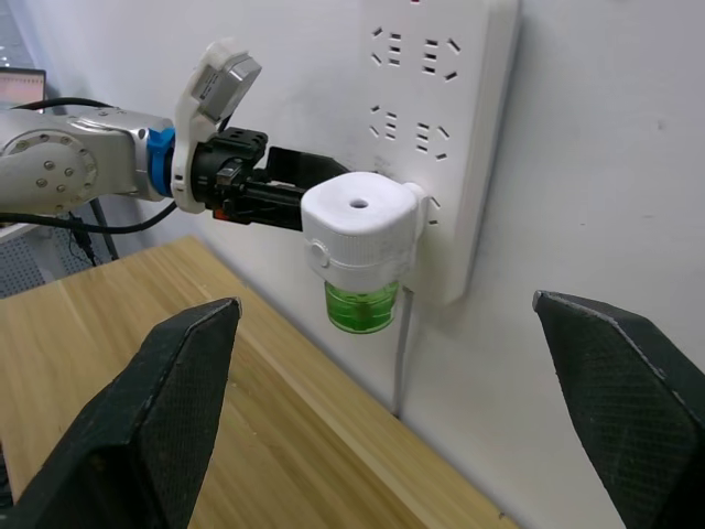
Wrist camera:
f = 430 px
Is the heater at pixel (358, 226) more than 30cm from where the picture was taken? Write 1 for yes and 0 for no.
0
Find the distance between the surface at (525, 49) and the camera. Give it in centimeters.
Approximately 18.6cm
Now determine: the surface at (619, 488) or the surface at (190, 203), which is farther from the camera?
The surface at (190, 203)
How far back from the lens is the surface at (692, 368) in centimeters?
Approximately 6.5cm
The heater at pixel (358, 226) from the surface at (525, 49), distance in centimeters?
Approximately 10.8cm
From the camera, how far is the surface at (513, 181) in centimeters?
Approximately 22.1cm
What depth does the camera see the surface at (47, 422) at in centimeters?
Approximately 41.6cm
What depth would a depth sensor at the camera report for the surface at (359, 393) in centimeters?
Approximately 43.5cm
